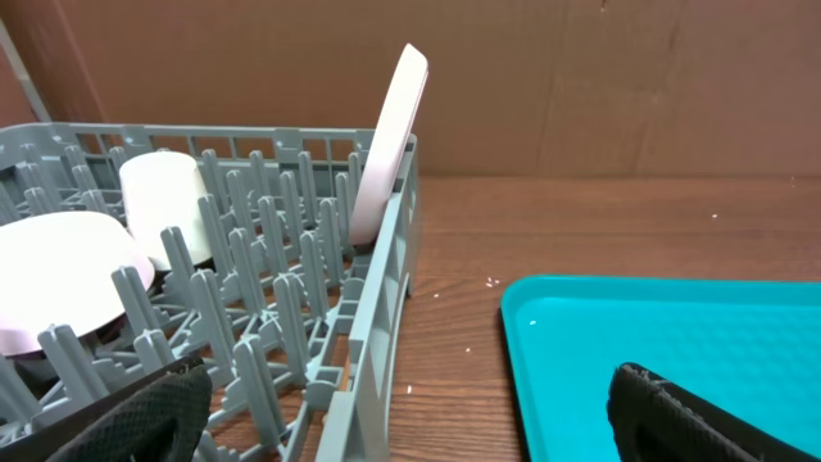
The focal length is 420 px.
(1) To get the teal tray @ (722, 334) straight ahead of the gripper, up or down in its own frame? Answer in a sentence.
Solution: For pointing at the teal tray @ (722, 334), the required vertical shift in gripper coordinates is down.
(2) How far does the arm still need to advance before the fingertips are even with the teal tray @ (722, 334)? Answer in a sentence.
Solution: The remaining forward travel before the fingers are even with the teal tray @ (722, 334) is 195 millimeters.
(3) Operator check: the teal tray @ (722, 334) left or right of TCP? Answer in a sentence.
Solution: With the gripper as reference, the teal tray @ (722, 334) sits to the right.
